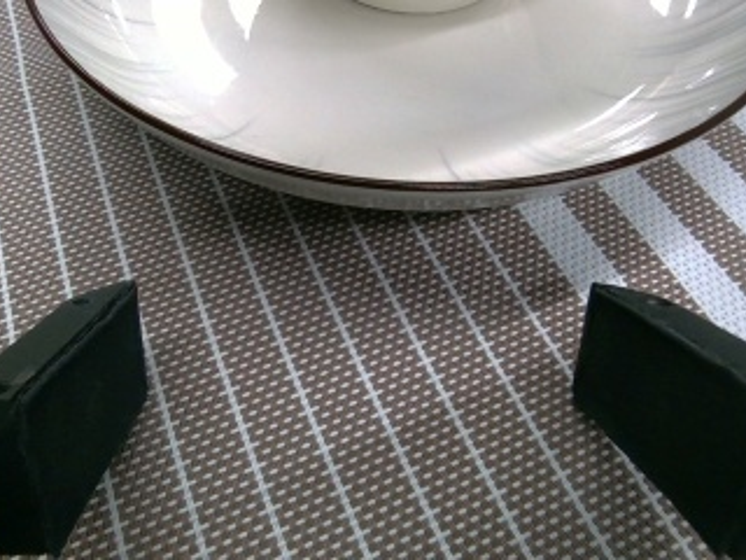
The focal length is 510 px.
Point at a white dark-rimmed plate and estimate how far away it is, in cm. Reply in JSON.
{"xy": [427, 129], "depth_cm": 12.1}
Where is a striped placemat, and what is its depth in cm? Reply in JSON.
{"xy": [311, 386], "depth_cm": 9.9}
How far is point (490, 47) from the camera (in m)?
0.135
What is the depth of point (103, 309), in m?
0.078
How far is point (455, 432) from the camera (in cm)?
9.5
